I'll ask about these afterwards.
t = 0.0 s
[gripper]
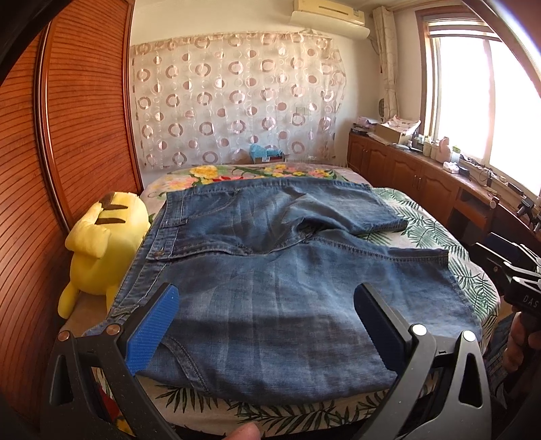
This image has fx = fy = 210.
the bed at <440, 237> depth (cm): 34
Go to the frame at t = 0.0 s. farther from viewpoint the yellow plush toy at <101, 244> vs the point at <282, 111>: point at <282, 111>
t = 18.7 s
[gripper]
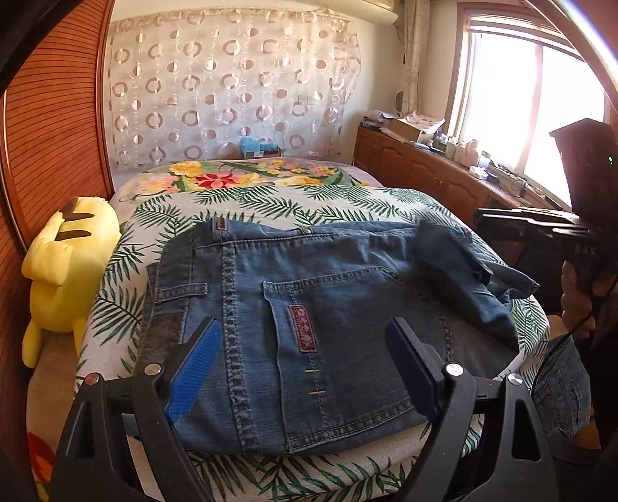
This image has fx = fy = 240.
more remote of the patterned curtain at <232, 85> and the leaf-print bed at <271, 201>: patterned curtain
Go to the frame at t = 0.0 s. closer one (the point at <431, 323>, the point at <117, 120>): point at <431, 323>
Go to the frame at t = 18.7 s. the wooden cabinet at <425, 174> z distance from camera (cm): 145
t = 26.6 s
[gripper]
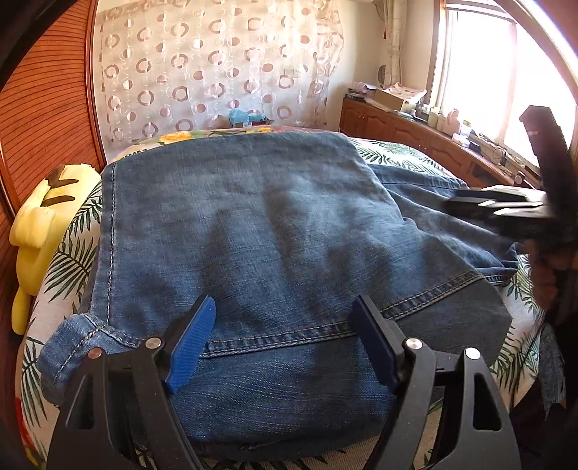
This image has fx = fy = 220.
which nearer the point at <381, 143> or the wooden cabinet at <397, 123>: point at <381, 143>
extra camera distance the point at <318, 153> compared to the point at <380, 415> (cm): 13
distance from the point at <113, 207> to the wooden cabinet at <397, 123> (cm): 180
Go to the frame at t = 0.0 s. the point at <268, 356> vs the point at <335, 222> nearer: point at <268, 356>
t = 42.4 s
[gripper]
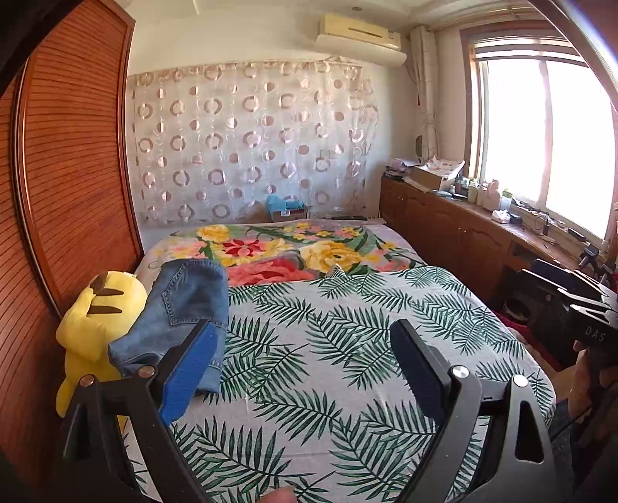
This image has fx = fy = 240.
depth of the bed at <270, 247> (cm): 118
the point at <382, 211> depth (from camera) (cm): 220
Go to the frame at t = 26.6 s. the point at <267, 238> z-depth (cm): 14
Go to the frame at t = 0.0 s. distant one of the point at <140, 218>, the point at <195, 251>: point at <140, 218>
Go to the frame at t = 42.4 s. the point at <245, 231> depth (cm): 134
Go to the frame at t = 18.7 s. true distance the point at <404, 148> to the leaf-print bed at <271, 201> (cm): 164
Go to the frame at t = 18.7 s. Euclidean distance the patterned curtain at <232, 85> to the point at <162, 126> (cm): 65
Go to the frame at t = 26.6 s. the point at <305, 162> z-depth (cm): 19
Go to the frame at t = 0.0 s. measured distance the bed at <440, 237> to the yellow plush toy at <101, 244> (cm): 79
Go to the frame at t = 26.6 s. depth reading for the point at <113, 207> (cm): 14
